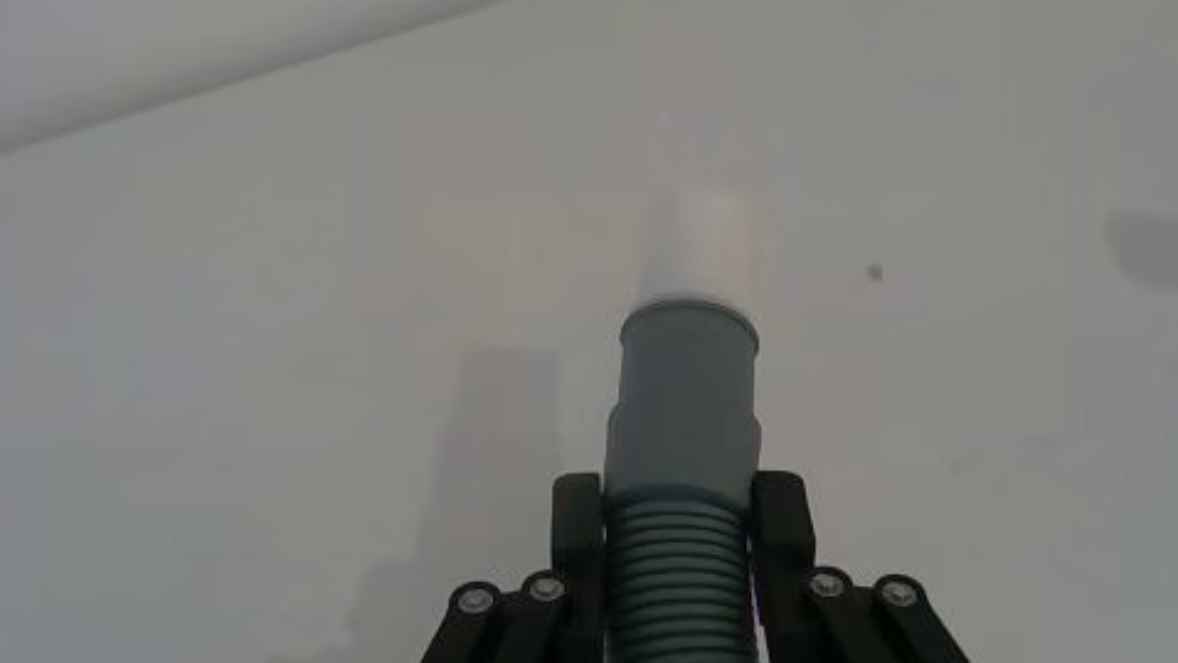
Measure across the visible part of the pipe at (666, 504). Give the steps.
Real size ≈ 2.6 cm
Edges: (605, 504), (750, 504)
Size in pixels = 750 - 605 = 145 px
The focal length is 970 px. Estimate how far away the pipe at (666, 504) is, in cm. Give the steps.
Depth = focal length × real size / size in pixels = 970 × 2.6 / 145 = 17.4 cm
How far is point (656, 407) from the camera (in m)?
0.178
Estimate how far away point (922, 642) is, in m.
0.148
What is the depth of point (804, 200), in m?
0.309
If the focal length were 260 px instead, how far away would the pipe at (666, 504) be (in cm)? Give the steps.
Depth = focal length × real size / size in pixels = 260 × 2.6 / 145 = 4.7 cm
